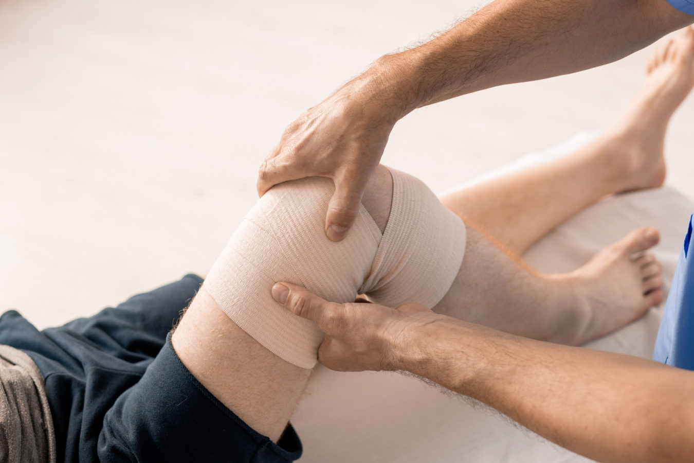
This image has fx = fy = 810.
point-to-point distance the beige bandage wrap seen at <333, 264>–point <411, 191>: 10.4 centimetres.
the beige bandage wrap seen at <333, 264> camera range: 69.6 centimetres.
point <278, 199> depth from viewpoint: 70.5 centimetres.
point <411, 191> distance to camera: 73.5 centimetres.
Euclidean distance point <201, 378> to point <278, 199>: 16.6 centimetres.
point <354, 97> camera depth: 69.7 centimetres.
